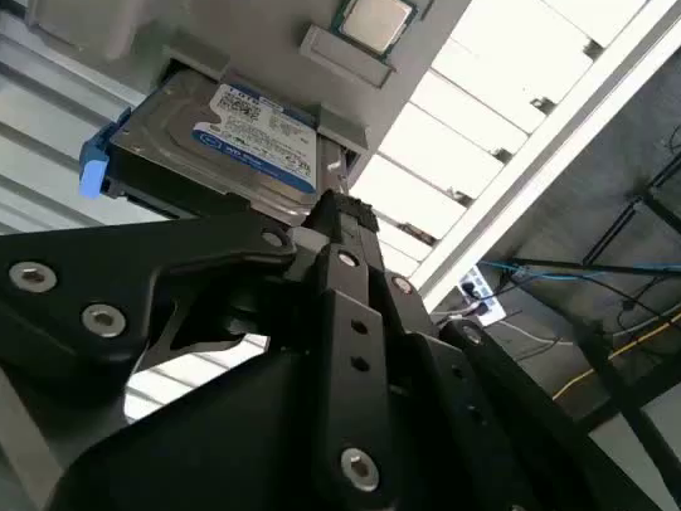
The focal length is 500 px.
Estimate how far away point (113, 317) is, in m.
0.074
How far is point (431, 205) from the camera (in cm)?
36.1
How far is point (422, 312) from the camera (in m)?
0.121
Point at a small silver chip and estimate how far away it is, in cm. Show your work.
Position in the image: (377, 16)
Edge pixels: (349, 3), (400, 32)
Apparent size = sqrt((400 - 349)^2 + (32 - 3)^2) = 59 px
Actual size: about 3.3 cm
Depth = focal length * actual size / apparent size = 500 * 3.3 / 59 = 28.0 cm
